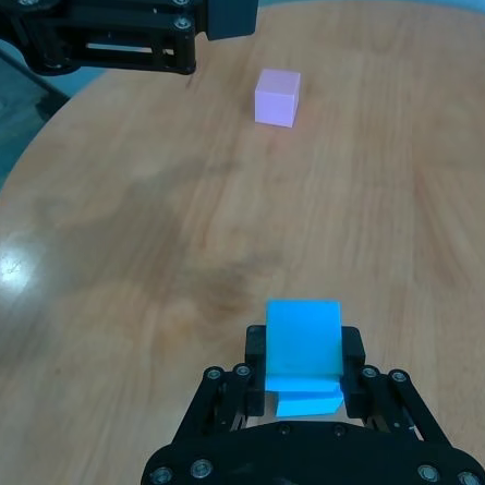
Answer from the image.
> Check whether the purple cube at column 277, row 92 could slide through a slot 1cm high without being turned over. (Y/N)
N
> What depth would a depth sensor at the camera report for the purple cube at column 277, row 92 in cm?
32.0cm
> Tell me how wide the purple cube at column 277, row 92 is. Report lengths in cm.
3.2cm
